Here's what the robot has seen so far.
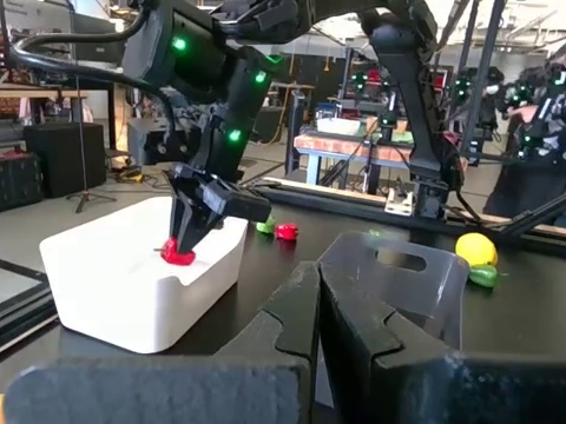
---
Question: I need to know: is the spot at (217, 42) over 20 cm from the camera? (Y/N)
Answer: Y

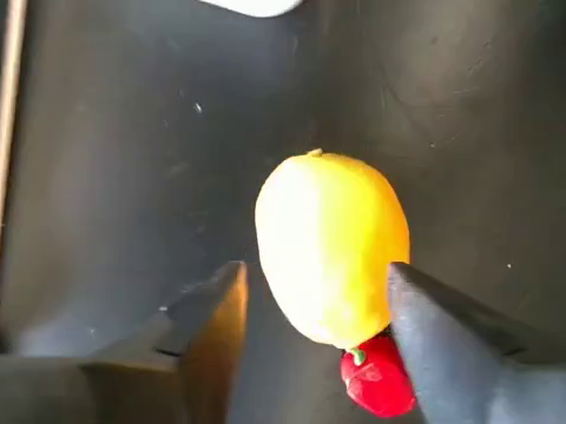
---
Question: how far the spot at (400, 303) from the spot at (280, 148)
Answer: 9.1 cm

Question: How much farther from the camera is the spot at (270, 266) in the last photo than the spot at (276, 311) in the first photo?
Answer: 5.5 cm

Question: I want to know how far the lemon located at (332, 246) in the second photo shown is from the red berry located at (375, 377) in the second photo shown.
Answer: 7.6 cm

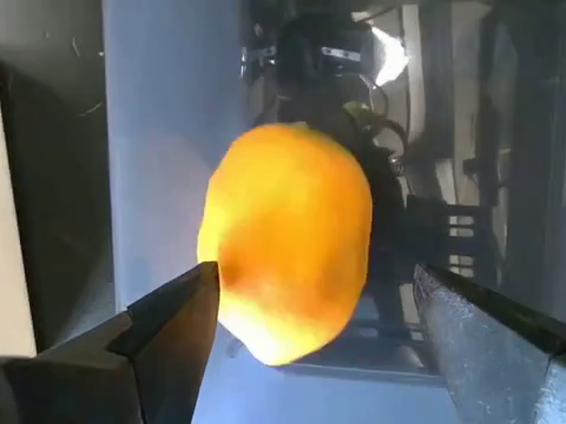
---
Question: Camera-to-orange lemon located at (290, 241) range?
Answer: 10.1 cm

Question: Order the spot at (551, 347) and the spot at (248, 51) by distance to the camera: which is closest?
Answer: The spot at (551, 347)

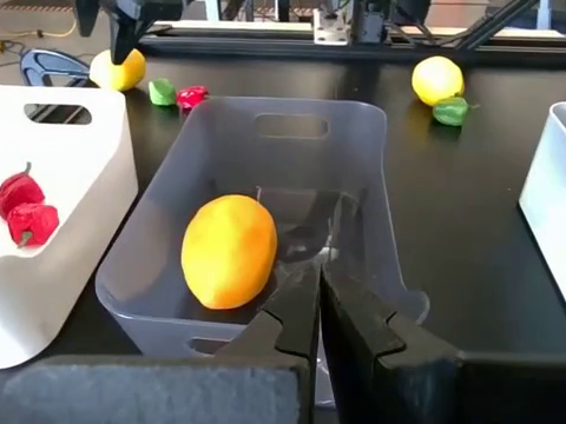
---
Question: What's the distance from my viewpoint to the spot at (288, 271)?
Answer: 26.4 cm

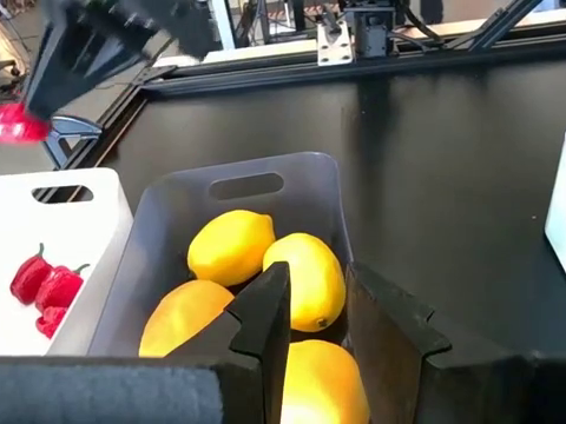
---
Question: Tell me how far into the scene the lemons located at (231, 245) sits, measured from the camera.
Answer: 26.5 cm

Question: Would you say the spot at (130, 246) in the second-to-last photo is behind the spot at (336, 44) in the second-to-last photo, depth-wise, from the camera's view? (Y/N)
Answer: N

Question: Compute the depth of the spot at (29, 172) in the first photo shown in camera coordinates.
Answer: 296.5 cm

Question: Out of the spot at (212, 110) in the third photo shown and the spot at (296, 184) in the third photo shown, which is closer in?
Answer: The spot at (296, 184) in the third photo shown

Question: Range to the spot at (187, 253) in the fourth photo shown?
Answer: 20.6 cm

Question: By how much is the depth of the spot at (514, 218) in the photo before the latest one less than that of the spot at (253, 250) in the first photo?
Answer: 25.8 cm

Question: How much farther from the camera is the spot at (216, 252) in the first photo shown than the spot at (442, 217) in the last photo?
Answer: 16.5 cm

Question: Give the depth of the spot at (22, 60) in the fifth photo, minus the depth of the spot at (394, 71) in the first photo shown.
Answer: 297.2 cm

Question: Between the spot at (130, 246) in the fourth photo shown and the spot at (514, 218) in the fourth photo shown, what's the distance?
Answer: 28.9 cm

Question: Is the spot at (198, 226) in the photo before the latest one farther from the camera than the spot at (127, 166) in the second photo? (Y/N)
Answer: Y

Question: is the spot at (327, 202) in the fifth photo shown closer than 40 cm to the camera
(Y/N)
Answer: Y

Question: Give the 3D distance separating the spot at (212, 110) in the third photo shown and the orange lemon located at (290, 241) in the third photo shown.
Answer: 8.6 cm

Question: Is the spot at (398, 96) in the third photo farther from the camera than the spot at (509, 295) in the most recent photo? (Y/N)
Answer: N

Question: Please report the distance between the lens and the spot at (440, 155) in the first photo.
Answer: 65.3 cm

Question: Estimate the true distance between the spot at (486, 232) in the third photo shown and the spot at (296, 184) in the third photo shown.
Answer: 8.8 cm

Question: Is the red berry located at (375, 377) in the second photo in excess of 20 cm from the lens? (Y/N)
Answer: N

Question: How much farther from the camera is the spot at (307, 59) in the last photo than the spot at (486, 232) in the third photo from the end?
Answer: 45.4 cm

